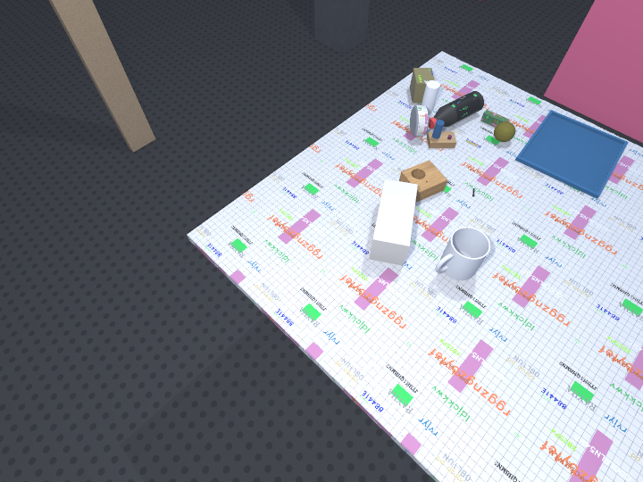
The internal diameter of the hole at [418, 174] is 3.7 cm.
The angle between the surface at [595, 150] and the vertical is 90°.
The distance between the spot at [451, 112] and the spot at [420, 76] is 16.4 cm.
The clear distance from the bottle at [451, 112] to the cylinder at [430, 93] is 3.2 cm.
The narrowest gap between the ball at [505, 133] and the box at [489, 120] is 1.0 cm.
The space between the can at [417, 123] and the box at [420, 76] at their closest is 9.0 cm.
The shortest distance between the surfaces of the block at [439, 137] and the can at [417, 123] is 0.8 cm.
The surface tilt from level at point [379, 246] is 90°.
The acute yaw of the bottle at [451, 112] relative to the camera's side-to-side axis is 34°.
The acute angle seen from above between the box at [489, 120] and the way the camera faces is 52°.
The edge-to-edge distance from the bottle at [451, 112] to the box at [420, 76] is 6.5 cm.
